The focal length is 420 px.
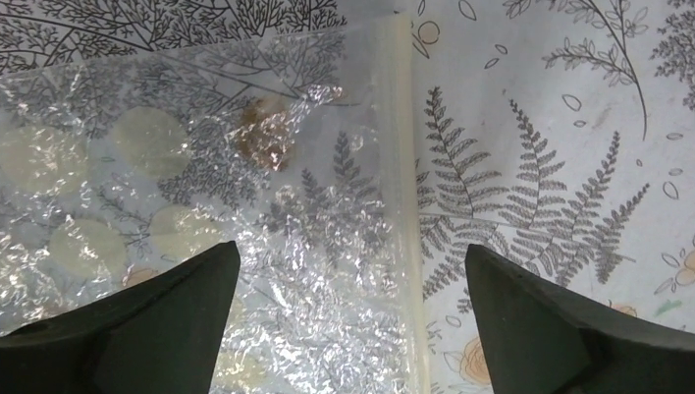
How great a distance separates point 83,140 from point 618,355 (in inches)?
7.11

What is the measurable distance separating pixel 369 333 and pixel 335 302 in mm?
25

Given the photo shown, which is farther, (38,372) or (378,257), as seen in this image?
(378,257)

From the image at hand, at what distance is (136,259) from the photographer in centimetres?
18.8

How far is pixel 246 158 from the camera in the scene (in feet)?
0.541

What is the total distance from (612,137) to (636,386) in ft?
0.410

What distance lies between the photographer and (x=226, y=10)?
0.464 feet

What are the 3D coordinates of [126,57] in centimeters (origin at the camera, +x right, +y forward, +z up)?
(-7.8, 14.9, 4.9)

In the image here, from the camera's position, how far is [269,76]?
0.151 m

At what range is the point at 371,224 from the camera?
0.176m

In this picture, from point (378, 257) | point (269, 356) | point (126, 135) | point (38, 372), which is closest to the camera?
point (38, 372)

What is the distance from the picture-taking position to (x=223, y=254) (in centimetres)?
13.2

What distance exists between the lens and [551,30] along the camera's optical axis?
141 millimetres

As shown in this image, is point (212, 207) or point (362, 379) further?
point (362, 379)

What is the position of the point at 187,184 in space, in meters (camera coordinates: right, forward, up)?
(-0.064, 0.171, 0.005)

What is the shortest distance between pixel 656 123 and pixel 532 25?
0.062 m

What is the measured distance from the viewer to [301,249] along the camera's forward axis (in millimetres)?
183

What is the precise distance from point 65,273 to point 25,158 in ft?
0.183

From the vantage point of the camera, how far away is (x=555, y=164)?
0.532ft

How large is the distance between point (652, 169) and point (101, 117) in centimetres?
21.3

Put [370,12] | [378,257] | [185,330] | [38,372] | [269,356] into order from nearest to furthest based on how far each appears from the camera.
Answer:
[38,372] → [185,330] → [370,12] → [378,257] → [269,356]

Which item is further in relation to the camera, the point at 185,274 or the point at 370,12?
the point at 370,12

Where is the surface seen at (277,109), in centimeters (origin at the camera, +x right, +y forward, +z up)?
(-2.6, 15.6, 3.2)
